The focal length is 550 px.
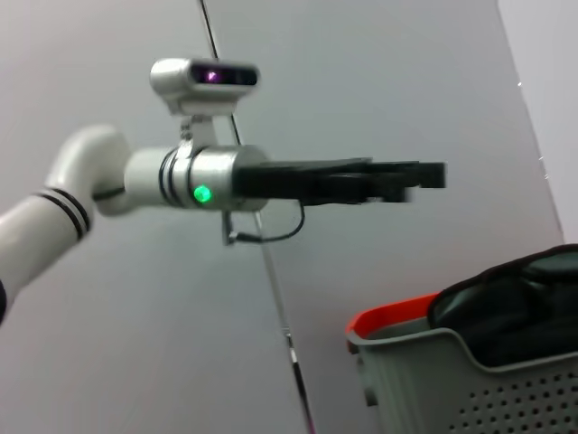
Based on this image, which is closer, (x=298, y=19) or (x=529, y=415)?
(x=529, y=415)

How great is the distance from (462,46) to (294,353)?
1.590 ft

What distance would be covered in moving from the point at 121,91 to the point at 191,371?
0.380 meters

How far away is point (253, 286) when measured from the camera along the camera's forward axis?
0.722 meters

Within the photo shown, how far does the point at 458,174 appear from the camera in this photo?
0.753 meters

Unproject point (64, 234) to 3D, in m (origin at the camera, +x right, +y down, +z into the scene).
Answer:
(-0.191, 0.013, 0.456)

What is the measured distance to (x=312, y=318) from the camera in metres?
0.720

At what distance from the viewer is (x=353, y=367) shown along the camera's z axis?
709 mm

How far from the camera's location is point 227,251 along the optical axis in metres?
0.726

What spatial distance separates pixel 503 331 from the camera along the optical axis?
1.363ft

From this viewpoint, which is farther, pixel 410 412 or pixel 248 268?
pixel 248 268

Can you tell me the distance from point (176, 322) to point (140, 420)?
5.01 inches

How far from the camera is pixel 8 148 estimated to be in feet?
2.373

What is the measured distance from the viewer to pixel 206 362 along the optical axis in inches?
27.77

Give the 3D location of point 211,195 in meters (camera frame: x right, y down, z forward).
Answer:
(-0.073, -0.020, 0.481)

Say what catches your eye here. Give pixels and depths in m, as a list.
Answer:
- towel (506, 304): 0.459 m

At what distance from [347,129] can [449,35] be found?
0.200 m
